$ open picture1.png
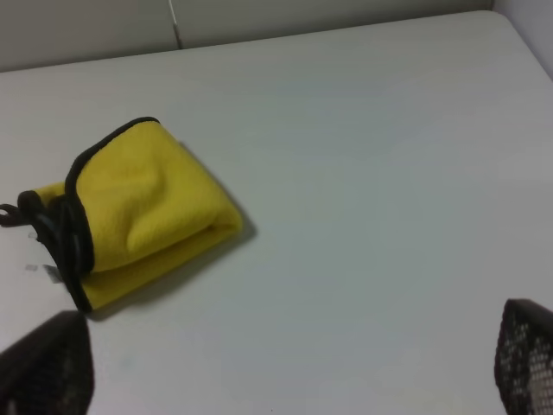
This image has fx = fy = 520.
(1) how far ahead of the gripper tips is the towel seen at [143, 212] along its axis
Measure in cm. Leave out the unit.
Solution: 28.1
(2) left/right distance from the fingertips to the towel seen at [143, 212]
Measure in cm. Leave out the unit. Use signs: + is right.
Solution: -10.7
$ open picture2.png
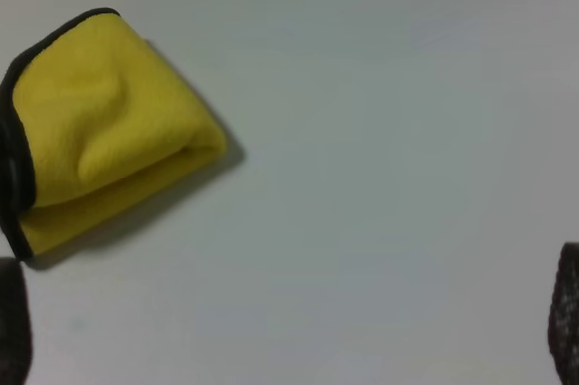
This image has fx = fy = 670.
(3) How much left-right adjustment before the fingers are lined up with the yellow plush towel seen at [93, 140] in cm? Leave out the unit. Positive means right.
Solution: -10.6
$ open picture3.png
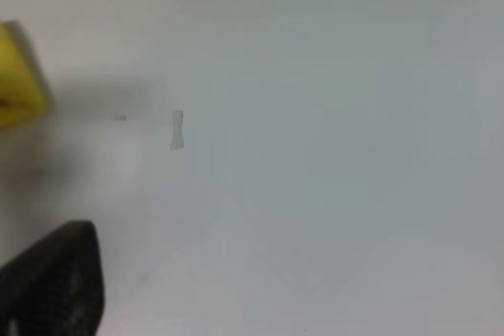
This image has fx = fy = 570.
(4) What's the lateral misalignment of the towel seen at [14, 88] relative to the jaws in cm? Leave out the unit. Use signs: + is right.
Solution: -24.1
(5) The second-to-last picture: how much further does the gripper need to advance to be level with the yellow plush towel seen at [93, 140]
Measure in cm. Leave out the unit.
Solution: 27.3
